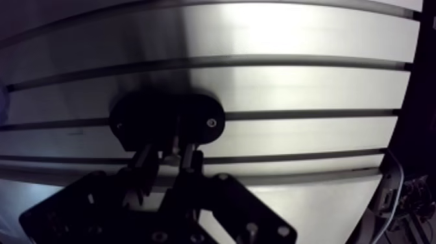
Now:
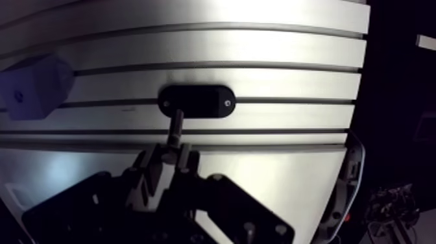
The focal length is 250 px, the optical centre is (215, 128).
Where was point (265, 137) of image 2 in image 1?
[270, 165]
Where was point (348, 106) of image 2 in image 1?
[388, 118]
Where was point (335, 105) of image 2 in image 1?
[371, 118]
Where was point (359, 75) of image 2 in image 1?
[408, 74]
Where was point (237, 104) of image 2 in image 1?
[227, 123]
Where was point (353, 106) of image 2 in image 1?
[395, 118]
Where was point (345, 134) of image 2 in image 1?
[381, 155]
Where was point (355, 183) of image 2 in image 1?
[387, 215]
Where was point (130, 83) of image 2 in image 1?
[71, 98]
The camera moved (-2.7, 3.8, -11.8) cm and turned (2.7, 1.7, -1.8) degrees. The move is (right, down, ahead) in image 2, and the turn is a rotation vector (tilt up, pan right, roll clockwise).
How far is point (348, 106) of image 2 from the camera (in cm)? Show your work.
In image 1: (388, 118)
Lens distortion: too large to triangulate
Estimated depth ≈ 33.4 cm
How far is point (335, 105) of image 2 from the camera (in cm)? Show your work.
In image 1: (371, 118)
Lens distortion: too large to triangulate
Estimated depth ≈ 33.4 cm
